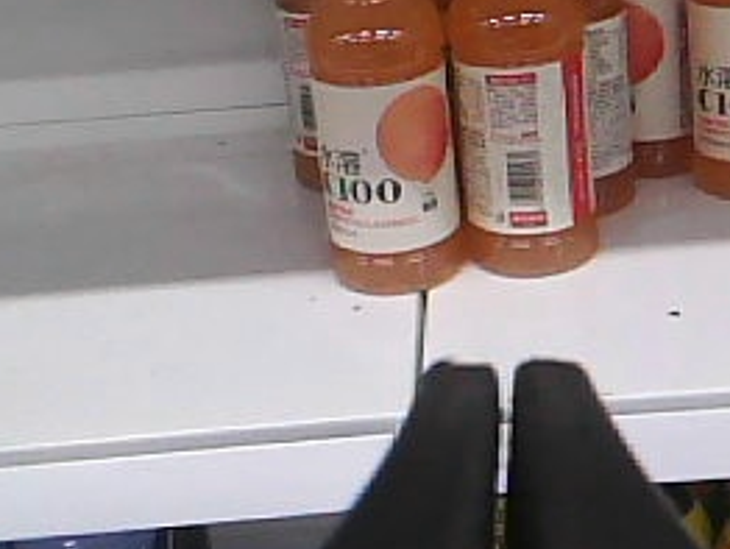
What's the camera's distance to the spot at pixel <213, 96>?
85.4 cm.
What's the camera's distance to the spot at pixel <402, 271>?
64.0 cm.
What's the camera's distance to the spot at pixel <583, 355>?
57.6 cm.
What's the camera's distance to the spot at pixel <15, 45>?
85.3 cm.
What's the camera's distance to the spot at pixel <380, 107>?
60.3 cm.
